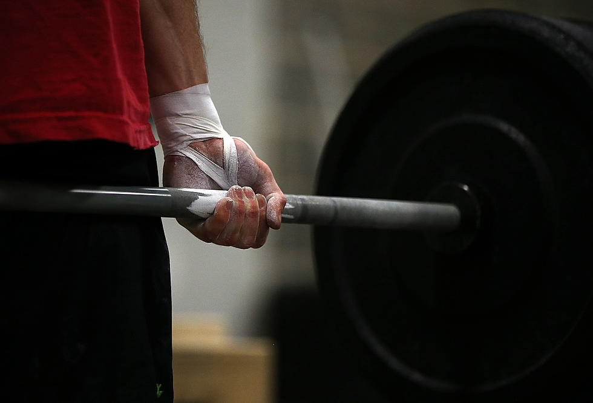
[request] 10 cm of clearance, enough for the white athletic tape?
[reply] yes
[request] Along its longest axis, how long is the white athletic tape (centimeters)? No need to be exact. Number only.
[reply] 11
[request] Estimate the distance between the camera and the white athletic tape. In centimeters, please. No need to be exact. Number only.
[reply] 98
